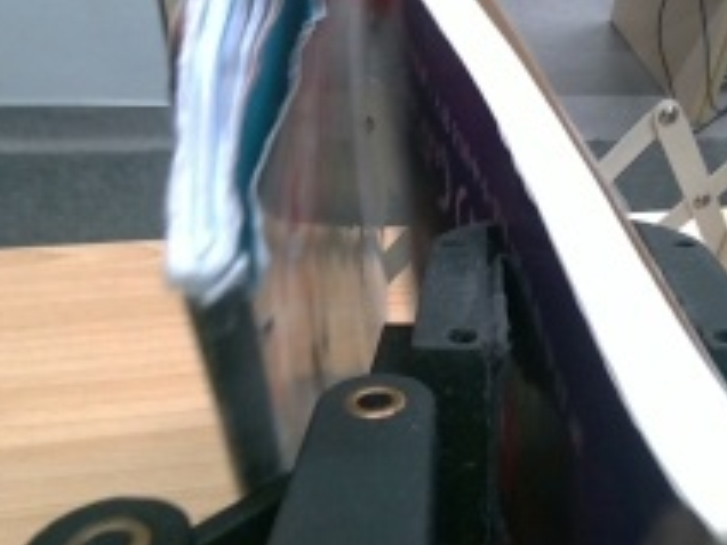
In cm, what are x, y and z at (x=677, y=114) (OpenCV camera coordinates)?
(13.7, -6.9, 30.6)

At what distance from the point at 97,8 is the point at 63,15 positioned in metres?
0.062

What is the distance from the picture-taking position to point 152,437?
36.4 centimetres

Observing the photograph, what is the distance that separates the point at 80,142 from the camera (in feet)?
5.265

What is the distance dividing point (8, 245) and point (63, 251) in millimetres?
1025

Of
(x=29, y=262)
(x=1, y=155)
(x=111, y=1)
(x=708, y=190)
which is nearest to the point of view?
(x=708, y=190)

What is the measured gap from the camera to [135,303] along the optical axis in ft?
1.396

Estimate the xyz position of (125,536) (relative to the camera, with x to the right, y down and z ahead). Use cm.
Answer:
(-1.9, 2.1, 6.5)

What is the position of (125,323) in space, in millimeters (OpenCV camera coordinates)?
(-122, 26, 415)

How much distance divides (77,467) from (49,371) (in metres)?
0.060

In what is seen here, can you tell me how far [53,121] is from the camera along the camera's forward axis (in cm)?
158.8

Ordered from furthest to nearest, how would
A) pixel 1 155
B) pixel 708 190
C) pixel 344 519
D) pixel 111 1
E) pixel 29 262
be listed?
pixel 1 155 > pixel 111 1 > pixel 29 262 > pixel 708 190 > pixel 344 519

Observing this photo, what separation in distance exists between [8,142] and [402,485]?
1.709 meters

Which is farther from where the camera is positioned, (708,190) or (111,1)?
(111,1)

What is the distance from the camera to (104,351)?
401 millimetres

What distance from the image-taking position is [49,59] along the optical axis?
150.5 centimetres

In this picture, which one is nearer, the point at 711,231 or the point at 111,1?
the point at 711,231

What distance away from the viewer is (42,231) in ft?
4.625

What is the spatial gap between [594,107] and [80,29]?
113.1cm

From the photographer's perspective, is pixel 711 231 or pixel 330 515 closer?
pixel 330 515

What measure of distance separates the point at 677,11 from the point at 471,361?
1.830 metres

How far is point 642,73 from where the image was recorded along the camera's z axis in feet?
6.228

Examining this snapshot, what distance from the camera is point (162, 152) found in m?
1.586
